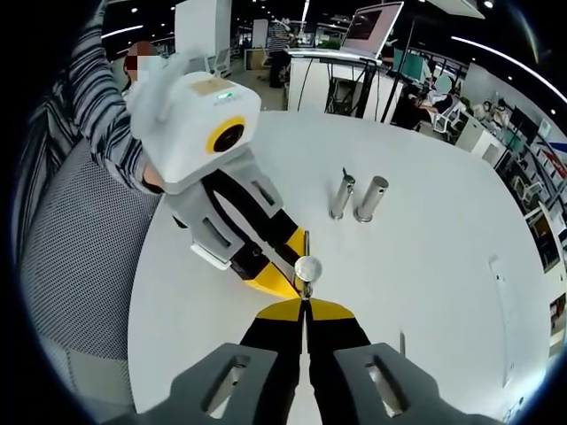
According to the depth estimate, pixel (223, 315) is 15.5 cm from the camera.
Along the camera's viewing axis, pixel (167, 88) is 6.3 cm out.
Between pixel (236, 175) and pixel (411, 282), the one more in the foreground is pixel (236, 175).
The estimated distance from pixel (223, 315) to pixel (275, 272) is 7.9 cm.
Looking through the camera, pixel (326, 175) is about 28.2 cm away.
